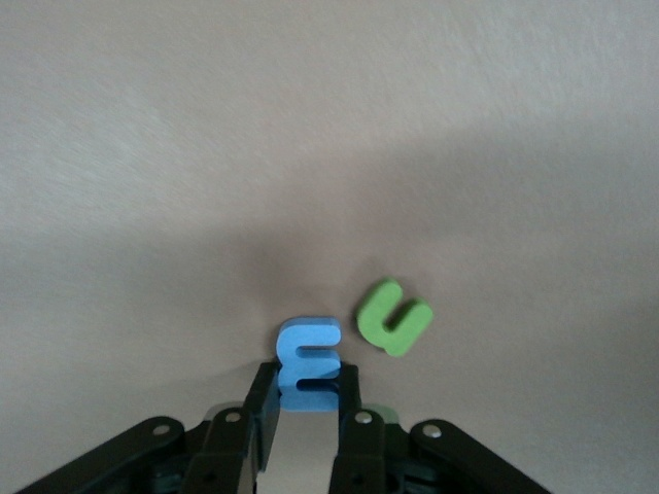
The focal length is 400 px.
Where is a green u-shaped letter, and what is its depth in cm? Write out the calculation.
Pixel: (391, 317)
Edge pixels: (364, 297), (418, 337)
Apparent span = sqrt((418 - 364)**2 + (337 - 297)**2) = 67 px
True span ~ 2.6 cm
Depth = focal length * true span / apparent span = 400 * 2.6 / 67 = 15.5 cm
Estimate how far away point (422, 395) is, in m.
0.164
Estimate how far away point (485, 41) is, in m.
0.136
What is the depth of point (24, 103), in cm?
13.9
